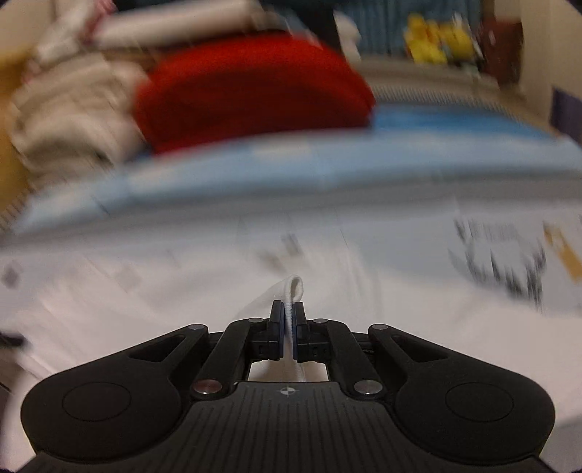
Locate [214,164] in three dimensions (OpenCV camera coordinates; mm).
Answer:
(-160, -151, 541)

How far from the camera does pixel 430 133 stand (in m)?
0.58

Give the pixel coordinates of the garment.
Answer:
(291, 291)

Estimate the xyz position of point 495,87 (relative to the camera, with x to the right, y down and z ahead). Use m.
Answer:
(0.981, -0.723, 0.884)

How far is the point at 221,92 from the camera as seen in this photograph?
0.53 m

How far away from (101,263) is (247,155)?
14.07 inches

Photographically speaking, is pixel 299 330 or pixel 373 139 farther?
pixel 373 139

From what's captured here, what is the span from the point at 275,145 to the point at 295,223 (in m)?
0.25

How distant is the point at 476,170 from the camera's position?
0.46m

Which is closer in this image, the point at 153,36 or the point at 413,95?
the point at 153,36

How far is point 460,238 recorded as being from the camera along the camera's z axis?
1.091 ft

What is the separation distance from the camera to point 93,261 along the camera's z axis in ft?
1.22

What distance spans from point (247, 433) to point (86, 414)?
0.04m

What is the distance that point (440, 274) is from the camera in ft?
0.96

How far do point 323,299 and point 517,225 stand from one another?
1.164ft

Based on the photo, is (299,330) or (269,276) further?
(269,276)

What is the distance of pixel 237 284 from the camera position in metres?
0.32

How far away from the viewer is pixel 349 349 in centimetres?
7.7
